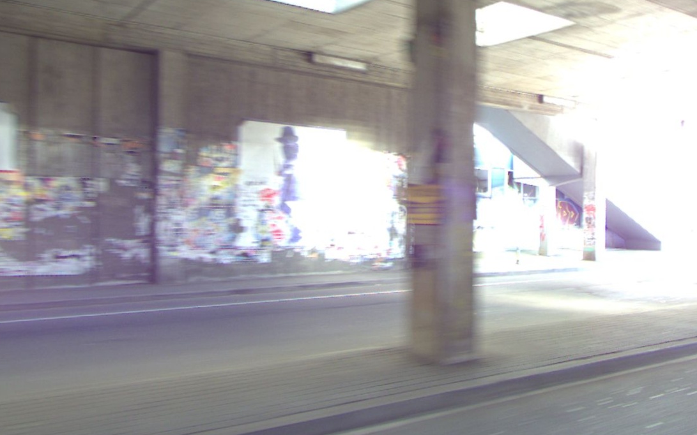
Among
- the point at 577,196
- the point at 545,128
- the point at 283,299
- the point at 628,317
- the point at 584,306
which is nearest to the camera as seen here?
the point at 628,317

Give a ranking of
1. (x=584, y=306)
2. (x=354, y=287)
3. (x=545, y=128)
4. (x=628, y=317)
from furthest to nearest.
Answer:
(x=545, y=128) > (x=354, y=287) > (x=584, y=306) > (x=628, y=317)

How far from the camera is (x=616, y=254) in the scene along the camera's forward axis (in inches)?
827

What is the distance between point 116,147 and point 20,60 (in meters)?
2.18

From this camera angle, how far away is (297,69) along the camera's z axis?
46.8 feet

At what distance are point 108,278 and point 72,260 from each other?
73 cm

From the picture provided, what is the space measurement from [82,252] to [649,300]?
1010 centimetres

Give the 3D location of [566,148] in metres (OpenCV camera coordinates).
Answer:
(7.11, -2.18, 20.43)

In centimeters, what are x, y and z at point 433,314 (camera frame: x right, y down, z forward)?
(76, 83, 559)

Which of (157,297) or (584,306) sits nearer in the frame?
(584,306)

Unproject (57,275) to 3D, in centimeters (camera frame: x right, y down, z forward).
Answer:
(-537, 104, 1164)

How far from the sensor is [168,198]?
12.5 metres

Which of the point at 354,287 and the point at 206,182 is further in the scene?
the point at 206,182

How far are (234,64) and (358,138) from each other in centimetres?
353

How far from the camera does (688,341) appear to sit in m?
6.90

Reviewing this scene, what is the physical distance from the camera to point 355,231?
50.4 ft

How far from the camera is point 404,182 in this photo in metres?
5.87

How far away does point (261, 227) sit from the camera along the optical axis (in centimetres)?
1391

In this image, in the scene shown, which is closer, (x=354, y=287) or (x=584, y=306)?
(x=584, y=306)

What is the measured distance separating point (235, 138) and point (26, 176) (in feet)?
13.6

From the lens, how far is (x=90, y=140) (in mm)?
11938

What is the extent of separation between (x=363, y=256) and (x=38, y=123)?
25.2ft

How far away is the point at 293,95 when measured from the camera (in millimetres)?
14289
